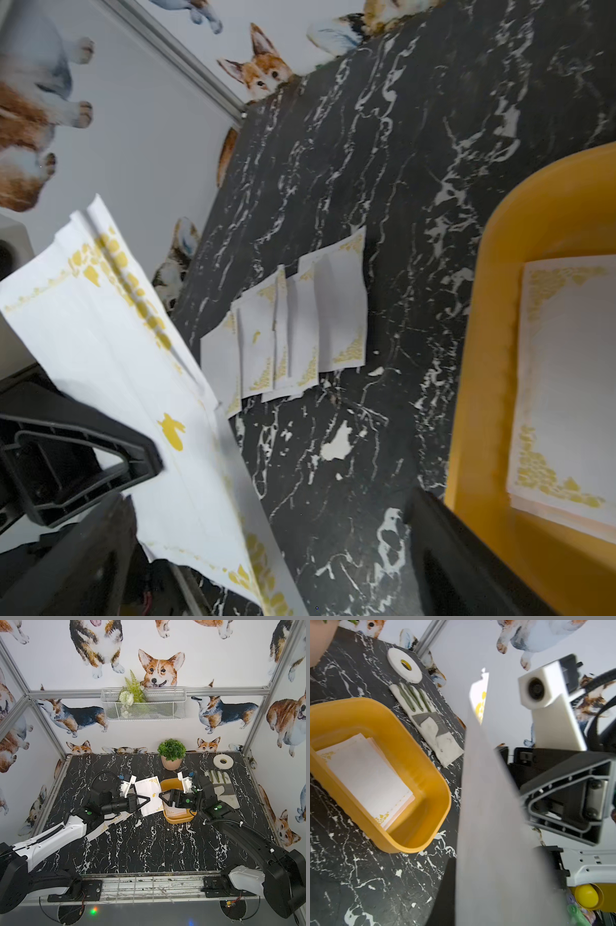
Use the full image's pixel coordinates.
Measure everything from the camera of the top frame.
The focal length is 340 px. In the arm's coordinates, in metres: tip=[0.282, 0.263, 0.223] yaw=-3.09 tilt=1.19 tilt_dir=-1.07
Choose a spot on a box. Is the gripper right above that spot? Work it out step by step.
Box: at (592, 214)
Going straight down, the gripper lands at: (499, 522)
Error right in the picture: about 0.098 m
Error up in the picture: about 0.156 m
Picture right, in the arm's axes = (cos(yaw), sin(yaw)) = (cos(-3.09), sin(-3.09)) = (-0.999, -0.052)
Picture up, in the arm's axes = (-sin(yaw), cos(yaw)) = (0.052, -0.999)
Move = error right * picture right + error up * picture up = 0.098 * (-0.999, -0.052) + 0.156 * (0.052, -0.999) = (-0.090, -0.161) m
Goal = tip + move = (0.282, 0.263) + (-0.090, -0.161) = (0.192, 0.102) m
Distance to move = sqrt((-0.090)^2 + (-0.161)^2) = 0.184 m
Lined up (within 0.02 m)? 0.184 >= 0.02, so no
